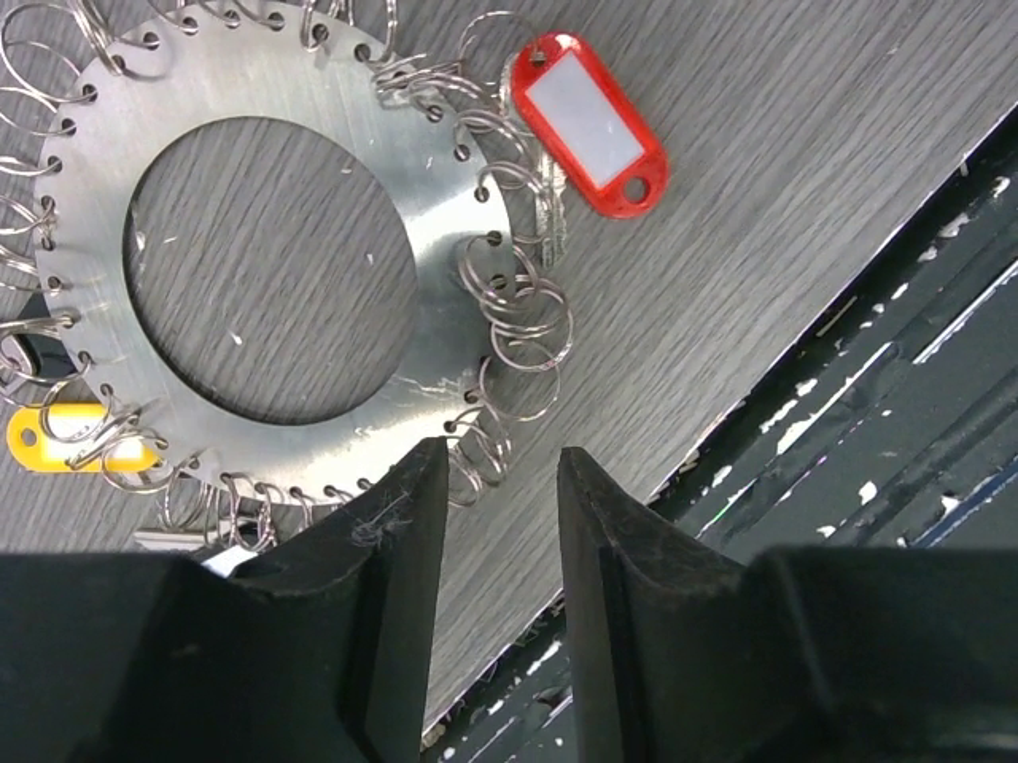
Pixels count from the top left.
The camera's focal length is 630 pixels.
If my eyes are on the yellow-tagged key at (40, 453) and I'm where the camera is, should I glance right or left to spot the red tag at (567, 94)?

right

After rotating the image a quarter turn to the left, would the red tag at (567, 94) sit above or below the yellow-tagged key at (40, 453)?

above

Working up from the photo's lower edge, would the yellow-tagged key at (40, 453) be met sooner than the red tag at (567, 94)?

yes

